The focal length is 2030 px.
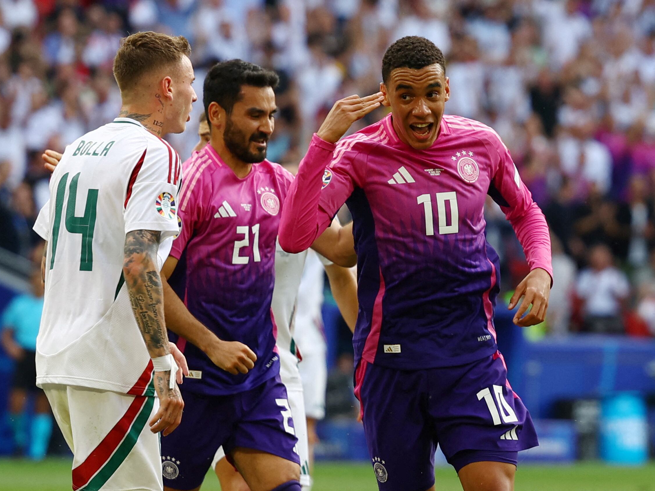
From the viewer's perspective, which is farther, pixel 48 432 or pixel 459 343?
pixel 48 432

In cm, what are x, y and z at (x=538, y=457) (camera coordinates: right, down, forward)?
(285, 286, 2742)

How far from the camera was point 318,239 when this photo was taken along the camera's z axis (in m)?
10.7

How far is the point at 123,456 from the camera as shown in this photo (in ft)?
27.9

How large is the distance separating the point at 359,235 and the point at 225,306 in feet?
3.35

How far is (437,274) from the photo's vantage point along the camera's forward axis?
9.62 metres

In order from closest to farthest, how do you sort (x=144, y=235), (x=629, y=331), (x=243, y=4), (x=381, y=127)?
(x=144, y=235) → (x=381, y=127) → (x=629, y=331) → (x=243, y=4)

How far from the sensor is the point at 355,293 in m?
11.9

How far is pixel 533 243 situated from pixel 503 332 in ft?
58.9

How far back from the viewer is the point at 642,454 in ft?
93.0

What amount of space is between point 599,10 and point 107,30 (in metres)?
12.6

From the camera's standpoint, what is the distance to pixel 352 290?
11836 millimetres

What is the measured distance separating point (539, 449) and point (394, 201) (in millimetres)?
17993

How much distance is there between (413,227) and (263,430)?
1652mm

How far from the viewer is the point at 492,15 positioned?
38.6 meters

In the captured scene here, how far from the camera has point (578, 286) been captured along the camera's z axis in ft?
102

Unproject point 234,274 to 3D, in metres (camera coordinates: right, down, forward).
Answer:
(-0.49, 0.15, 10.70)

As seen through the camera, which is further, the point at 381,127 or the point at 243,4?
the point at 243,4

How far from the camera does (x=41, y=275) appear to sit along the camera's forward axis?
9571 mm

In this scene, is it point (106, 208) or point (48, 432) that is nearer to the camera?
point (106, 208)

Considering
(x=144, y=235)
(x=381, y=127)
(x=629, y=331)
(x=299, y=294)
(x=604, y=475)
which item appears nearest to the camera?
(x=144, y=235)

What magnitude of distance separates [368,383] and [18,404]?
53.3 feet

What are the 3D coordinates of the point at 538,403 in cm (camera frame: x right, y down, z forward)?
(288, 217, 2779)
